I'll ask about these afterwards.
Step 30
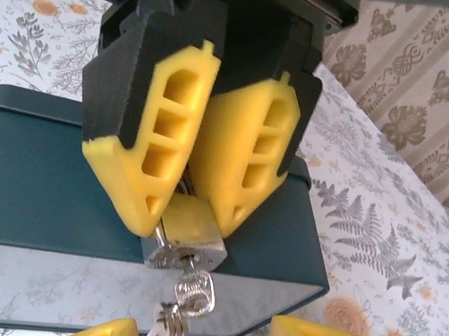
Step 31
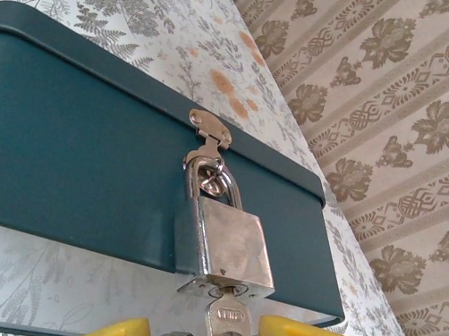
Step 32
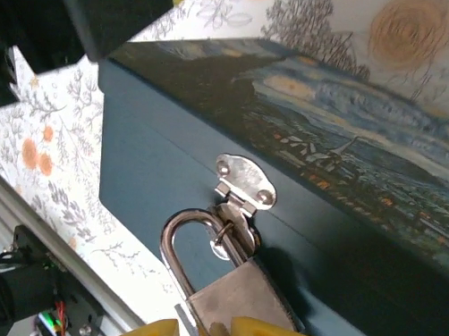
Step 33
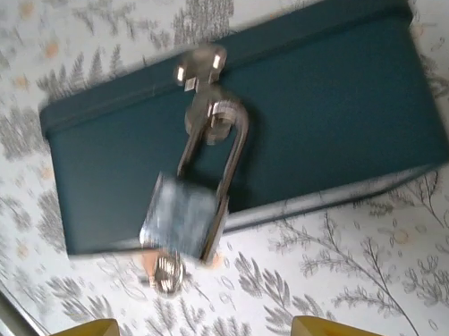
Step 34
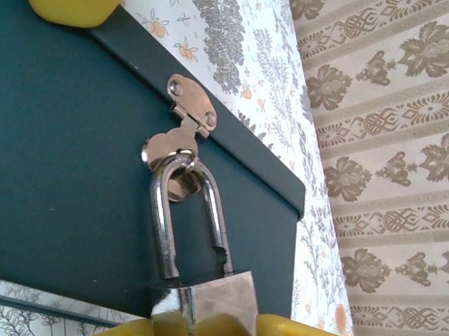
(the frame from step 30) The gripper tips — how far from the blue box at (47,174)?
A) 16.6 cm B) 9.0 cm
B

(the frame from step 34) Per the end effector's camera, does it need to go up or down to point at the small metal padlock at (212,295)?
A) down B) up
B

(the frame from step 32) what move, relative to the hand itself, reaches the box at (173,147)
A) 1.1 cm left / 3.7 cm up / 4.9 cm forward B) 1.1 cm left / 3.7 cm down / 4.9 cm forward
A

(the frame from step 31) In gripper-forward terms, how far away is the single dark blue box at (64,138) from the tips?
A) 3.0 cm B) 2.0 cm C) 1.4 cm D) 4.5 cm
A

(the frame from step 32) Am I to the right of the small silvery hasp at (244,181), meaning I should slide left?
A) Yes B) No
B

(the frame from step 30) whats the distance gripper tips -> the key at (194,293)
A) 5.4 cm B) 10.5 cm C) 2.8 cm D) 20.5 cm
C

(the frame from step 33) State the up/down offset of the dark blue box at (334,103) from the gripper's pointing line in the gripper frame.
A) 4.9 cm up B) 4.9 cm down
A

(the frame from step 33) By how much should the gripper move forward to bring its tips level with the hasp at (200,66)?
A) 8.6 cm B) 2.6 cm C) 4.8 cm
A

